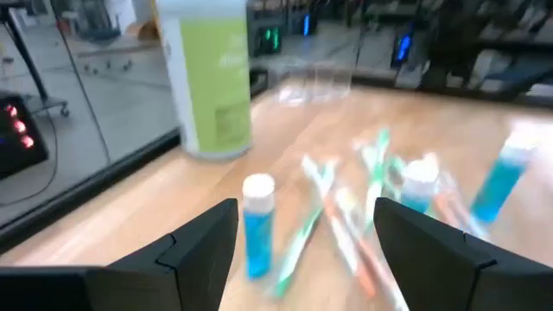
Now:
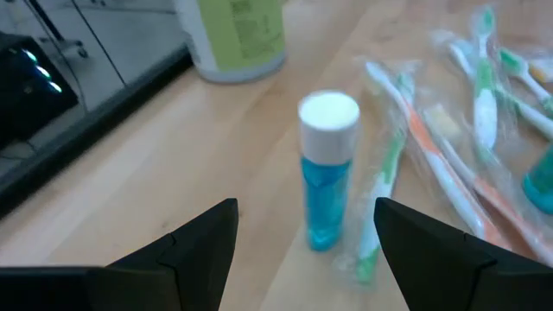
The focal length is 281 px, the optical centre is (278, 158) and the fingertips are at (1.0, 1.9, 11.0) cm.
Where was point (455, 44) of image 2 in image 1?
[366, 150]
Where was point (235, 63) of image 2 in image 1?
[212, 147]
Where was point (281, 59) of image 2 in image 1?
[246, 148]
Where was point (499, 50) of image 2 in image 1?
[392, 157]
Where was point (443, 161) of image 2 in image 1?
[341, 224]
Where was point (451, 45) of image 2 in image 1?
[363, 150]
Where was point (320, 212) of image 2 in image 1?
[254, 250]
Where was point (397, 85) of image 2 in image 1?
[322, 173]
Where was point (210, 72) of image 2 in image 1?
[193, 151]
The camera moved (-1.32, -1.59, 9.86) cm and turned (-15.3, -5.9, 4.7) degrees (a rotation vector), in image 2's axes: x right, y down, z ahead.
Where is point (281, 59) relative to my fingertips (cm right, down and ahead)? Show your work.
Match in image 1: (246, 148)
Lens distortion: small, but the parallax is too slight for a reliable depth
Estimated depth ≈ 30.5 cm
Right of the camera = (x − centre x) × depth ÷ focal length = (281 − 278) × 30.5 ÷ 281 = 0.3 cm
Down from the camera = (y − centre y) × depth ÷ focal length = (59 − 158) × 30.5 ÷ 281 = -10.7 cm
From the fingertips = (right, down, depth) − fingertips = (0.3, -10.7, 30.5) − (1.0, 1.9, 11.0) = (-0.7, -12.6, 19.5) cm
Between the fingers? no
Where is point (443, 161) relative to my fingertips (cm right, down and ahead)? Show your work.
Match in image 1: (341, 224)
Lens distortion: small
Corrected for the turn = (341, 224) rotated by (15.3, 5.9, -4.7) degrees = (373, 142)
Disparity in x = 373 − 443 = -70 px
Pixels from centre = 373 − 278 = 95 px
Depth = (focal length × move right − pixels from centre × move ahead) ÷ disparity = (281 × (-1.32) − 95 × 9.86) ÷ (-70) = (-370.92 − 936.7) ÷ (-70) = -1307.62 ÷ (-70) = 18.7 cm
Right of the camera = (x − centre x) × depth ÷ focal length = (443 − 278) × 18.7 ÷ 281 = 11.0 cm
Down from the camera = (y − centre y) × depth ÷ focal length = (161 − 158) × 18.7 ÷ 281 = 0.2 cm
From the fingertips = (right, down, depth) − fingertips = (11.0, 0.2, 18.7) − (1.0, 1.9, 11.0) = (10.0, -1.7, 7.7) cm
Between the fingers? no
